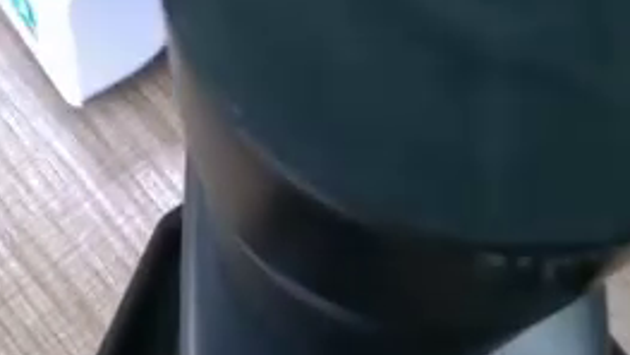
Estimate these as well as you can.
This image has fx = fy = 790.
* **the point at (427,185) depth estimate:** 42 millimeters.
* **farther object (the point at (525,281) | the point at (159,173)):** The point at (159,173).
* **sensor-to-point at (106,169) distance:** 199 millimeters.
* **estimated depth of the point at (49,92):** 203 millimeters.
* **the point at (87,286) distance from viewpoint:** 190 millimeters.
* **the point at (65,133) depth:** 200 millimeters.
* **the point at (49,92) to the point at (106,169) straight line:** 26 millimeters.
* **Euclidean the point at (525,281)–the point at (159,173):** 163 millimeters.
